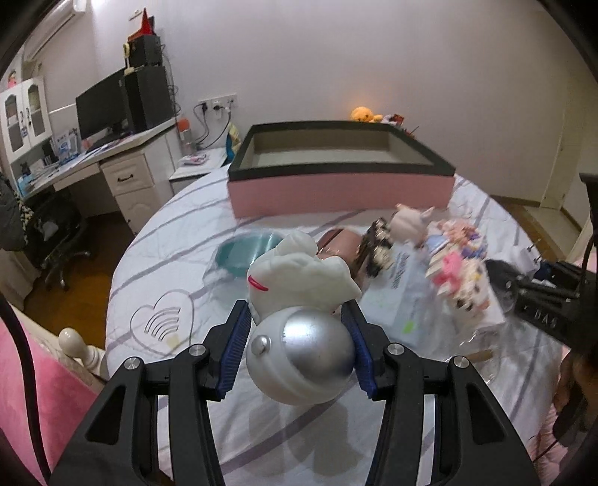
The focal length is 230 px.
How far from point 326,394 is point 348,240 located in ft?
0.354

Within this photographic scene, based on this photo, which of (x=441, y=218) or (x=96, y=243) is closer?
(x=441, y=218)

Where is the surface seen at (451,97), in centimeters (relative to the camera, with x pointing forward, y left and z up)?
(105.4, -109.1, 102.8)

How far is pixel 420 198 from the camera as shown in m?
0.243

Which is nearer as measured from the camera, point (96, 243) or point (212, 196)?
point (212, 196)

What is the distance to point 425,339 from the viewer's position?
0.370 ft

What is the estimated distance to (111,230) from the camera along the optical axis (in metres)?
1.478

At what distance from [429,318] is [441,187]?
0.191 m

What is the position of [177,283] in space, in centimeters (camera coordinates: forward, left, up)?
(17.9, 10.0, -3.2)

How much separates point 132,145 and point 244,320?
3.522 feet

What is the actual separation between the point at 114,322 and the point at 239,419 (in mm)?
135

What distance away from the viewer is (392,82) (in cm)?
105.3

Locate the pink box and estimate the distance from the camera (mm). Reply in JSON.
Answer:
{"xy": [338, 170], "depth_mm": 222}

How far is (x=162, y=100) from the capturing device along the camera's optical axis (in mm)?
934

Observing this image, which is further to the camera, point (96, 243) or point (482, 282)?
point (96, 243)

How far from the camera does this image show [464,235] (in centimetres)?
17.9

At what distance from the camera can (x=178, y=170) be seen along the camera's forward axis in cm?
110.8

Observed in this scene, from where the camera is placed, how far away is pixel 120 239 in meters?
1.378
